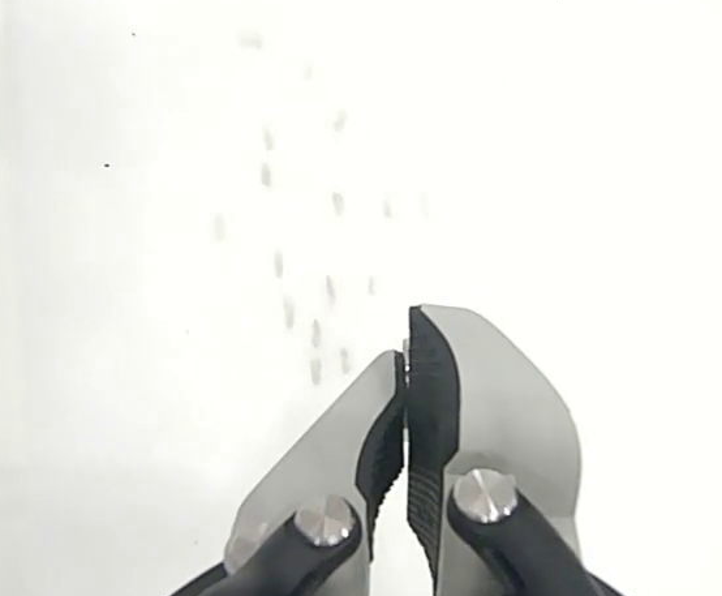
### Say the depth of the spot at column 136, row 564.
0.168 m

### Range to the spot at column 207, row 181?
0.202 m

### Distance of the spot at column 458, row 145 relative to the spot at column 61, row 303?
0.142 m

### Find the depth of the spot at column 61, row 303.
0.182 m

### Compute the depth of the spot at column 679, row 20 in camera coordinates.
0.273 m

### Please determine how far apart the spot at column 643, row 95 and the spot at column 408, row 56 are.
0.100 m

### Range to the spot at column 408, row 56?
0.234 m

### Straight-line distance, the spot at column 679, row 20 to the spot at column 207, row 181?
0.216 m

